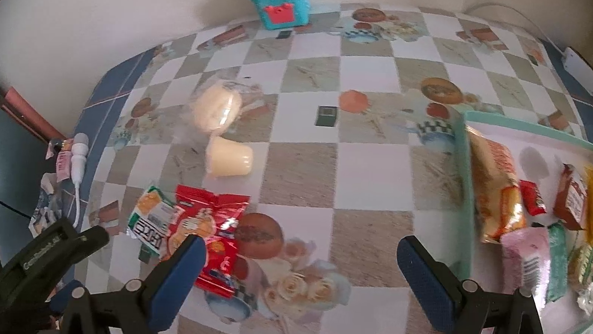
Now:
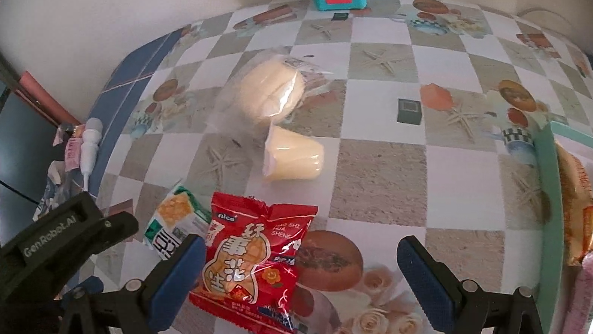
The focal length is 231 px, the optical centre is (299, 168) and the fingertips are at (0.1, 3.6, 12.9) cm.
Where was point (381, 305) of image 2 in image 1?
[299, 270]
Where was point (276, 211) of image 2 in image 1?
[221, 199]
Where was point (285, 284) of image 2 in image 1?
[228, 253]
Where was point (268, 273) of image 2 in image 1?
[215, 244]
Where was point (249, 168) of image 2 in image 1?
[203, 169]
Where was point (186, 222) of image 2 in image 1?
[156, 209]
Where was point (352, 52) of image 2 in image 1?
[287, 68]
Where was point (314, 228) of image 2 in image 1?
[248, 211]
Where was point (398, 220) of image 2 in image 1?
[310, 203]
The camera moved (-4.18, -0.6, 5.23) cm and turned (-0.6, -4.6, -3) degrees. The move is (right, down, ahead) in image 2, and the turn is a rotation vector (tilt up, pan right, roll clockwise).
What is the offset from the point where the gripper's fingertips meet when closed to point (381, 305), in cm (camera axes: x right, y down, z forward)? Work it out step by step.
Same point in image 1: (299, 270)
Lens distortion: too large to triangulate
Depth by eye ≈ 12.0 cm
Right of the camera ≈ 5.1 cm
Down from the camera ≈ 8.6 cm
Offset = (right, down, depth) - fingertips = (5.1, 8.6, 12.0) - (0.1, 3.6, 12.9) = (5.0, 5.0, -0.9) cm
Would closing now pinch that exact spot? no
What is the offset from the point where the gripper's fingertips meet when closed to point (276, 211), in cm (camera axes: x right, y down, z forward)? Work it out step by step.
Same point in image 1: (221, 199)
Lens distortion: too large to triangulate
Depth by eye ≈ 13.5 cm
Right of the camera = (x - centre x) × depth / focal length = (276 - 299) × 13.5 / 231 = -1.3 cm
Down from the camera = (y - centre y) × depth / focal length = (211 - 168) × 13.5 / 231 = 2.5 cm
Offset = (right, down, depth) - fingertips = (-1.3, 2.5, 13.5) - (0.1, 3.6, 12.9) = (-1.4, -1.1, 0.6) cm
Would closing now pinch that exact spot? maybe
